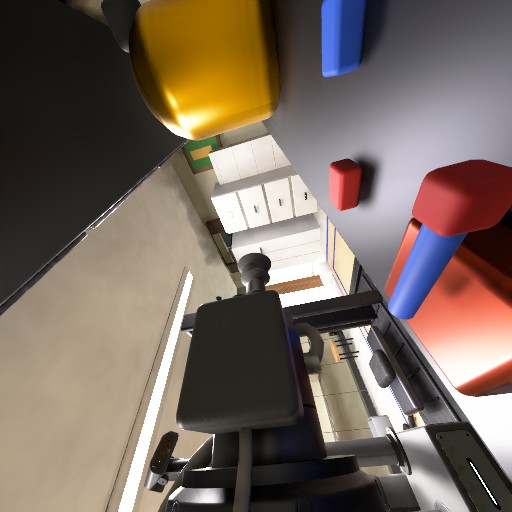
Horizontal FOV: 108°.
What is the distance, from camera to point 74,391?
150.9 cm

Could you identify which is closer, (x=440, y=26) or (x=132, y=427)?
(x=440, y=26)

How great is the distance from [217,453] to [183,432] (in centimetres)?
368.9

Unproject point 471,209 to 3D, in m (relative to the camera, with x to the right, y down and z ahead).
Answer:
(0.098, -0.021, 0.083)

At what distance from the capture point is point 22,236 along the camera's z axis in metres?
0.547

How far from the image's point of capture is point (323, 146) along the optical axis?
1.530ft

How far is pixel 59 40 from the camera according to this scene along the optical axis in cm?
81.2

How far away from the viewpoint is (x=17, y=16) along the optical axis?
0.668m

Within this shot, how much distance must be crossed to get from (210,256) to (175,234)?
1.664 meters

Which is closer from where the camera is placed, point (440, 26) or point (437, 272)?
point (437, 272)

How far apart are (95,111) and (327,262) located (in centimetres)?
438.2

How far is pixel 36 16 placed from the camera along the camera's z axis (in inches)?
28.98

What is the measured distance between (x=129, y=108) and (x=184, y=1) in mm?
865

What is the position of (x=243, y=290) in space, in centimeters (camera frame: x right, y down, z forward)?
(-47.8, 132.0, 700.4)

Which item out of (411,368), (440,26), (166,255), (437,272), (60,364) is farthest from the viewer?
(166,255)

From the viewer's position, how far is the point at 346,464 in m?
0.050

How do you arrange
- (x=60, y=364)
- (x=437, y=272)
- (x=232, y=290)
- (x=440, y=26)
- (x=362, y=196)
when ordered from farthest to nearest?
(x=232, y=290) > (x=60, y=364) > (x=362, y=196) > (x=440, y=26) > (x=437, y=272)

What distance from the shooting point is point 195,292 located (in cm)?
387.2

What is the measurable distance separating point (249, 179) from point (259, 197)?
54.1cm

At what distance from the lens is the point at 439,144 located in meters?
0.175

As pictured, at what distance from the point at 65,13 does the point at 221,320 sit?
1691mm

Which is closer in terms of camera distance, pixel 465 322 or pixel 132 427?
pixel 465 322

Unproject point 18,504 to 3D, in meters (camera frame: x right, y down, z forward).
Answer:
(-1.452, 1.519, 1.119)
